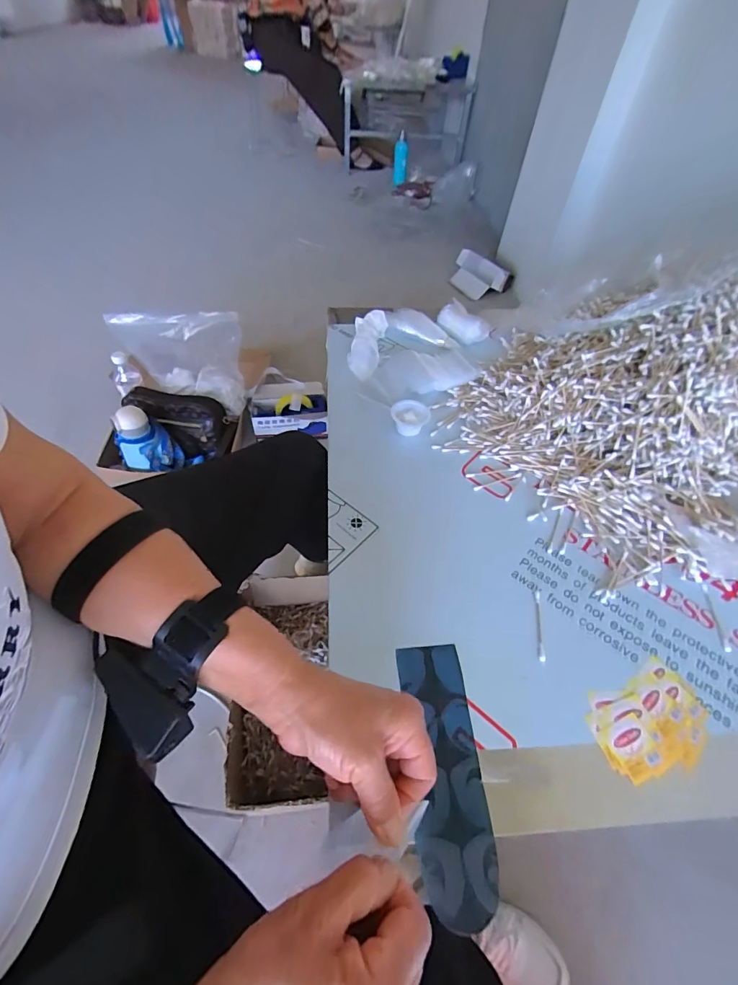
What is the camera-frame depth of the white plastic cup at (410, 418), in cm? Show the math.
Edge pixels: (390, 415), (430, 415)
True size across the view ≈ 5.6 cm
Size in pixels = 430 - 390 = 40 px
Focal length ≈ 420 px
Depth = focal length × true size / size in pixels = 420 × 5.6 / 40 = 58.8 cm
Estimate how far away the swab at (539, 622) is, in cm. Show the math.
Edge pixels: (535, 590), (542, 663)
True size across the view ≈ 7.4 cm
Size in pixels = √((542 - 535)² + (663 - 590)²) = 73 px
Depth = focal length × true size / size in pixels = 420 × 7.4 / 73 = 42.6 cm
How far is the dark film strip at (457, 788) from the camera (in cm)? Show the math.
Edge pixels: (416, 646), (472, 935)
True size across the view ≈ 24.7 cm
Size in pixels = √((472 - 416)² + (935 - 646)²) = 294 px
Depth = focal length × true size / size in pixels = 420 × 24.7 / 294 = 35.3 cm
